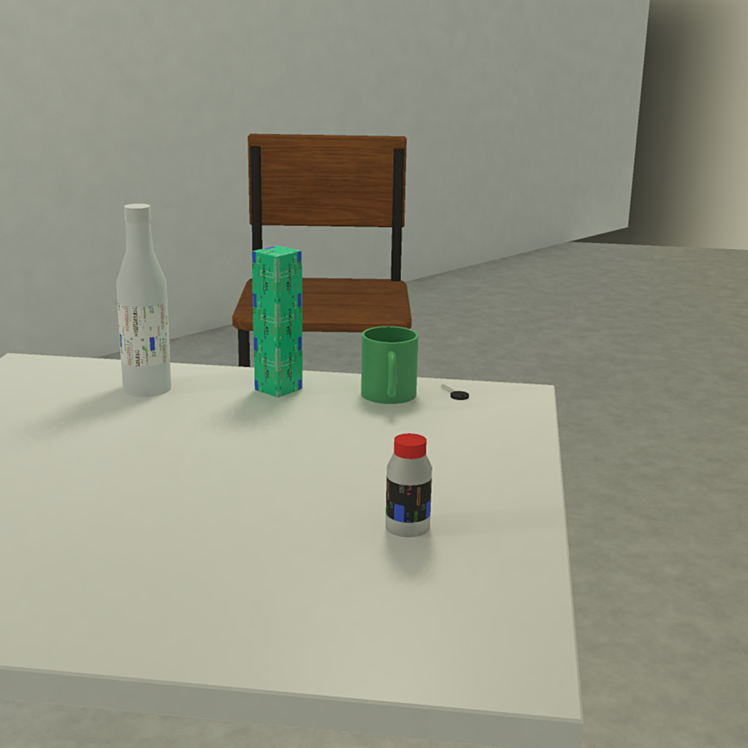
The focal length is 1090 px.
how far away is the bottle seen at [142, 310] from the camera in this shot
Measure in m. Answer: 1.30 m
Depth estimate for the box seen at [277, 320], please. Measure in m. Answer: 1.31 m
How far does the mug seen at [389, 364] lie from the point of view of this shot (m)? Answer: 1.29 m
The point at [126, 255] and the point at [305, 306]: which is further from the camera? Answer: the point at [305, 306]
